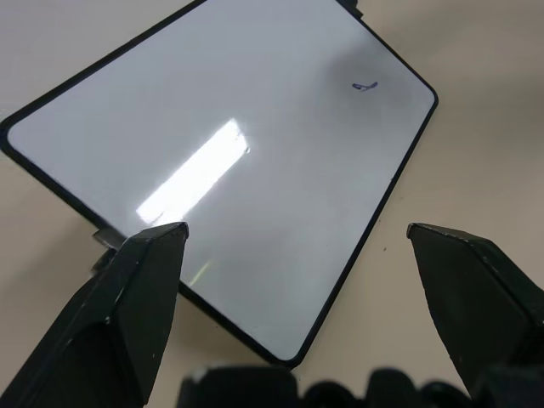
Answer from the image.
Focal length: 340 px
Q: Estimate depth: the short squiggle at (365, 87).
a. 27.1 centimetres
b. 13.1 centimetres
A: a
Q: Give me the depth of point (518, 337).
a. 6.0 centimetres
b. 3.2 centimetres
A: a
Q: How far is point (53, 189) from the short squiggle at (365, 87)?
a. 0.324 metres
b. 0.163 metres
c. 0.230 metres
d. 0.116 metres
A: c
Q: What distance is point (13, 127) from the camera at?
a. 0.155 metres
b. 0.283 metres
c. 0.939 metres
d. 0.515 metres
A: a
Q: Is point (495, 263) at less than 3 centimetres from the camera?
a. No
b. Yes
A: a
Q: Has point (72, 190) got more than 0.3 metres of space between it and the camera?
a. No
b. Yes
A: a
